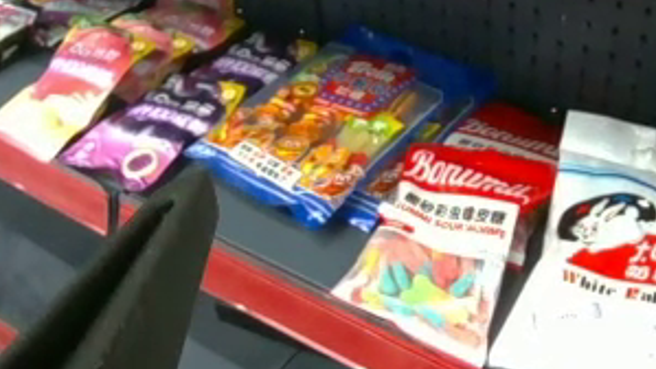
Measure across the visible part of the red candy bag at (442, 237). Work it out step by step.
Actual size ≈ 10.0 cm
Opposite edges: (382, 214), (505, 261)
Size in the image = sqrt((505 - 382)^2 + (261 - 214)^2) = 132 px
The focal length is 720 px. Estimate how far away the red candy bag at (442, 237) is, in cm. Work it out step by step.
Depth = focal length * actual size / size in the image = 720 * 10.0 / 132 = 54.5 cm
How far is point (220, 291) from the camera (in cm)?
57.7
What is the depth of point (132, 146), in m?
0.637
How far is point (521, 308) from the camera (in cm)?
48.7
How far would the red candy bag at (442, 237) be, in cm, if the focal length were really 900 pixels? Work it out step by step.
Depth = focal length * actual size / size in the image = 900 * 10.0 / 132 = 68.2 cm
